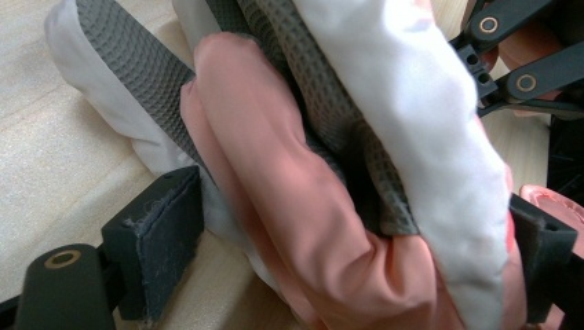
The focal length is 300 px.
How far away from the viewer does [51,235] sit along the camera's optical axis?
83 millimetres

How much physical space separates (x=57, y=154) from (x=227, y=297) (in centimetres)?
6.9

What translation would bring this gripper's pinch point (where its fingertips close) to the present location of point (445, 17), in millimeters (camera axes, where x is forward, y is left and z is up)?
(113, -107, 121)

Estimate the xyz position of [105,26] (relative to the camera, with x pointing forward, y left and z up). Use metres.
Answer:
(0.070, 0.044, 0.033)

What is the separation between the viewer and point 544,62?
0.289ft

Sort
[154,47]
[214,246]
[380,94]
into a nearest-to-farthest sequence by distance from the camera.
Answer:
[380,94]
[154,47]
[214,246]

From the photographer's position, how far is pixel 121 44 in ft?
0.24

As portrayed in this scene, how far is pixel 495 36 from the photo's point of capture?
0.09m

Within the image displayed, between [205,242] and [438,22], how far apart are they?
223mm

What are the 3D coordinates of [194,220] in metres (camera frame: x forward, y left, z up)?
(0.083, 0.027, -0.015)

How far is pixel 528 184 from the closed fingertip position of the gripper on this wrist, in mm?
194

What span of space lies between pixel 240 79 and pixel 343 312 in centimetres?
5.3

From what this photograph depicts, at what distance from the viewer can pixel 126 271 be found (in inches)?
2.38

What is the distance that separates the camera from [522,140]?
232 millimetres

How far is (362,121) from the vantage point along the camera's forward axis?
0.06m

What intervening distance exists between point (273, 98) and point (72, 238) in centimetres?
7.3

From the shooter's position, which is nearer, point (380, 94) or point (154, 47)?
point (380, 94)

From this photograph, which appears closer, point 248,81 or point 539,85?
point 248,81

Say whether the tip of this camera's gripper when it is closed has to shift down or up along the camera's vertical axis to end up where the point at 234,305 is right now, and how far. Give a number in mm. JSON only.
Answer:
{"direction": "down", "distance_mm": 40}

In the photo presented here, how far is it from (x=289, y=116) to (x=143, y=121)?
4.2cm

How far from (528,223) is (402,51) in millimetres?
49

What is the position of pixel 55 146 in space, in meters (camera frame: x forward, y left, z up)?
(0.088, 0.071, 0.006)

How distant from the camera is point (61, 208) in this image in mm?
85

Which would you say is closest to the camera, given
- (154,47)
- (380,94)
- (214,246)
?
(380,94)

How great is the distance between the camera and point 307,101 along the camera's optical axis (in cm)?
6.1

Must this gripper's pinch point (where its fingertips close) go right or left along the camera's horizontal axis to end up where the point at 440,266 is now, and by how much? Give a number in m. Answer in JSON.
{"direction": "right", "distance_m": 0.019}

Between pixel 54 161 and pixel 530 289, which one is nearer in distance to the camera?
pixel 530 289
